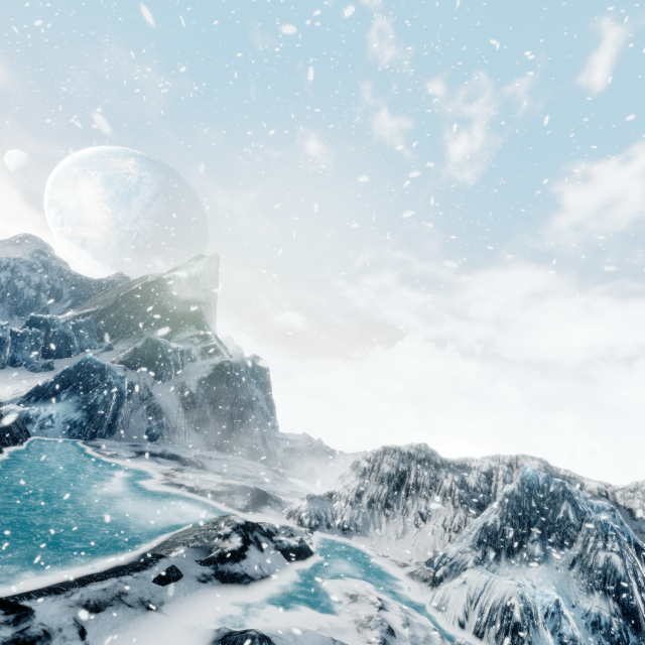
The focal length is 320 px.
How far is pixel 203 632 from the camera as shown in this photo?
254 inches

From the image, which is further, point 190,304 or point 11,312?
point 11,312

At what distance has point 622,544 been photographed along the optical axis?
12.2m

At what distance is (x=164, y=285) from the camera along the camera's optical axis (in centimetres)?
5556

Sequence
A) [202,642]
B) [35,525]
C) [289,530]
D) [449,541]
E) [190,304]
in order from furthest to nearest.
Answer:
[190,304], [449,541], [289,530], [35,525], [202,642]

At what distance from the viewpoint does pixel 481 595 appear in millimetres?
9805

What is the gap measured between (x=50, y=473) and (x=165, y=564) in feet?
36.0

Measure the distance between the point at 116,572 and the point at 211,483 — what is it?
37.6 feet

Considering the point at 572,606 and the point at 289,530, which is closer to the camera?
the point at 572,606

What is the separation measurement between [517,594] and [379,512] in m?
8.41

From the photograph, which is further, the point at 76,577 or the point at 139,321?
the point at 139,321

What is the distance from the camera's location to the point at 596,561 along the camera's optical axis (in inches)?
464

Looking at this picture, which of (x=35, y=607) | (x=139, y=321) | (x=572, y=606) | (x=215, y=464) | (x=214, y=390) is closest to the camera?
(x=35, y=607)

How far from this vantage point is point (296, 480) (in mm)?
31094

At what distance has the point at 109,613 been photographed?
6.05 metres

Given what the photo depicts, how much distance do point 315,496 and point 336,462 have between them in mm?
28870

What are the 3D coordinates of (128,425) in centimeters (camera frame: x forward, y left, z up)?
(2753, 1656, -882)

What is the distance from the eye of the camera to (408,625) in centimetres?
835

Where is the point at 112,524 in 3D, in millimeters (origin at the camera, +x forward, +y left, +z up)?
(10969, 7147, -6873)

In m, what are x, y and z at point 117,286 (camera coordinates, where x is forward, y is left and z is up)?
(56.16, 35.71, 6.23)

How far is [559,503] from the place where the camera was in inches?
574

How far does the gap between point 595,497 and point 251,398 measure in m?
34.2

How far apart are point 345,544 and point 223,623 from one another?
8.95m
